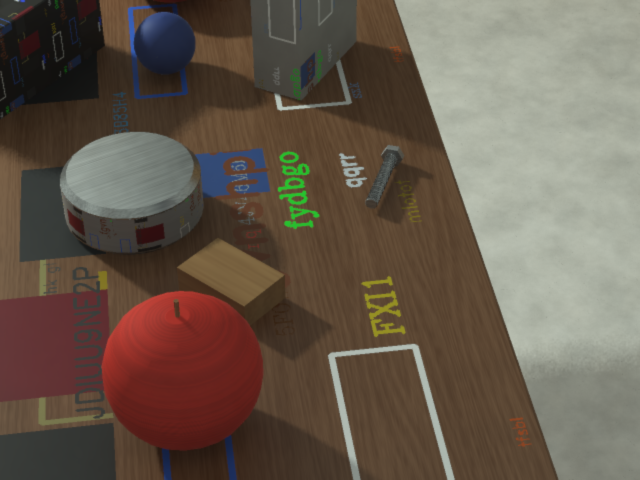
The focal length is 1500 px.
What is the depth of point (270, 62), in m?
1.011
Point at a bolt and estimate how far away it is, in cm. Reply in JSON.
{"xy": [384, 174], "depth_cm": 93.9}
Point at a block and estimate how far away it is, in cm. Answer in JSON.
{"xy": [233, 279], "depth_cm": 85.2}
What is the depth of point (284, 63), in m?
1.006
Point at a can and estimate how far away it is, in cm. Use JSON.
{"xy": [132, 193], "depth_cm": 88.6}
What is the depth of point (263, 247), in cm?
90.1
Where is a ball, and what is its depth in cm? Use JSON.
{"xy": [164, 43], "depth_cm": 101.6}
